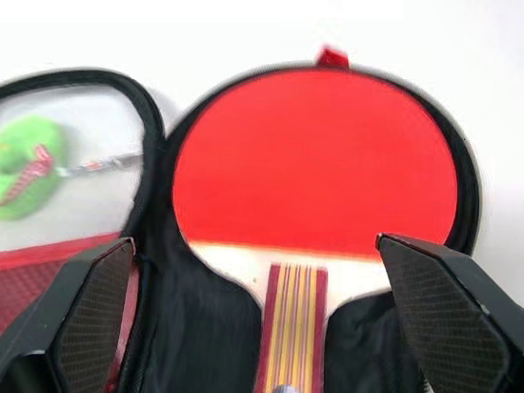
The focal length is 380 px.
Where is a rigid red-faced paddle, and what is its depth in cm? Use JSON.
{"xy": [303, 163], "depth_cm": 21.6}
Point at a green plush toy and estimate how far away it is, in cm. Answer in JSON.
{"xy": [13, 180], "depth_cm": 25.4}
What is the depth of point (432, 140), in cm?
21.2
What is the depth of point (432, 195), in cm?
19.2
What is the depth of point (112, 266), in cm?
8.7
